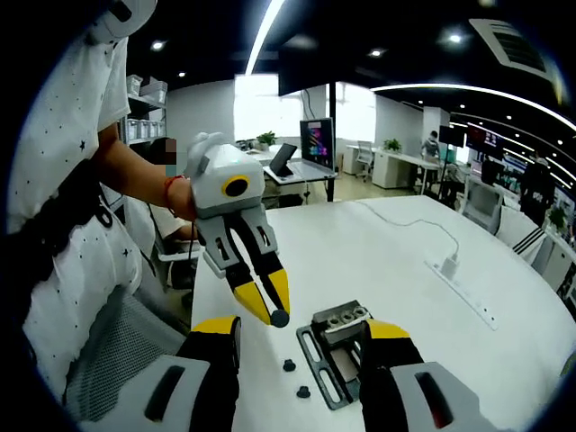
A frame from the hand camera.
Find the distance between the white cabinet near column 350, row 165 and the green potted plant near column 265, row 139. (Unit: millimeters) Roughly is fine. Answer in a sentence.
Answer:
A string stretched from the white cabinet near column 350, row 165 to the green potted plant near column 265, row 139 would measure 2153 mm.
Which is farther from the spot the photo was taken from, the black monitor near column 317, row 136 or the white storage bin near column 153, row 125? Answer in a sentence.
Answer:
Measured from the camera, the farther of the black monitor near column 317, row 136 and the white storage bin near column 153, row 125 is the white storage bin.
